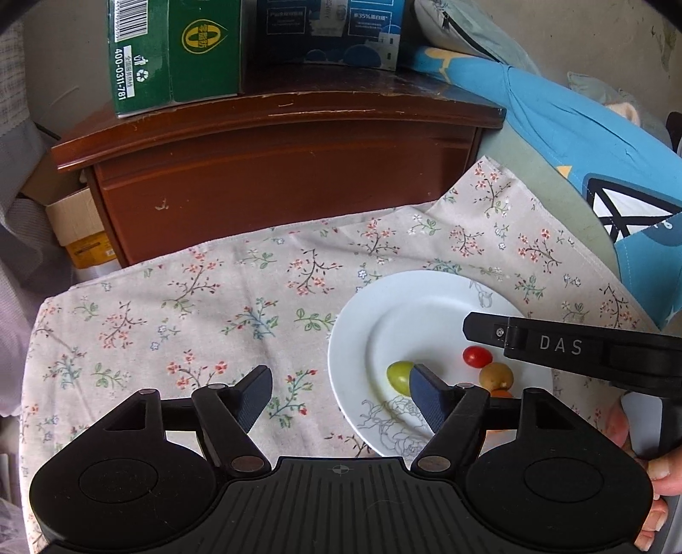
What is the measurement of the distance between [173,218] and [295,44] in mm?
351

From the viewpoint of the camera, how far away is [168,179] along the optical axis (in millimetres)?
255

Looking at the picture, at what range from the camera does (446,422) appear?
7.8 centimetres

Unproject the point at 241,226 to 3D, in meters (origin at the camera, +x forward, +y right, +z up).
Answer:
(0.332, -0.110, 0.074)

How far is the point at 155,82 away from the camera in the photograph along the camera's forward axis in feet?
0.59

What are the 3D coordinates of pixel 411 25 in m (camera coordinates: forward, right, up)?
(0.394, 0.121, 0.464)

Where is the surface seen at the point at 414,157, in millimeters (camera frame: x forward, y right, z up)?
(343, 86, 160)

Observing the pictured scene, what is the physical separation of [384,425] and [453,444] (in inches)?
6.10

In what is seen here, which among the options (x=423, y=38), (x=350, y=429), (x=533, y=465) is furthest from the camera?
(x=423, y=38)

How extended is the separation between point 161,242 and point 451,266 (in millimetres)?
316

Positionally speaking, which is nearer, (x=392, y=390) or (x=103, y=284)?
(x=392, y=390)

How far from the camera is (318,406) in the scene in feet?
0.76

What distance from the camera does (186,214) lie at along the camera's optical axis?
0.957 ft

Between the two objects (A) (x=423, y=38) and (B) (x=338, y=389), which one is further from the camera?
(A) (x=423, y=38)

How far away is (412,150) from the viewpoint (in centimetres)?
33.3

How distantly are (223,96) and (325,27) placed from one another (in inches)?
11.95

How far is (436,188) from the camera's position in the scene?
1.278ft

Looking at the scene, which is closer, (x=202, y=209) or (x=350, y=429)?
(x=350, y=429)

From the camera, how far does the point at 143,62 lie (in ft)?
0.54

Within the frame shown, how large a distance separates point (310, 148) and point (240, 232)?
0.393ft

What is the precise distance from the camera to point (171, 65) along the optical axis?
0.576ft

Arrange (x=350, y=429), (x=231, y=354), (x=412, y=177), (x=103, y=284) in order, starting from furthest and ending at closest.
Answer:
1. (x=412, y=177)
2. (x=103, y=284)
3. (x=231, y=354)
4. (x=350, y=429)

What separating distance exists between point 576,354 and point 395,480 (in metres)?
0.09
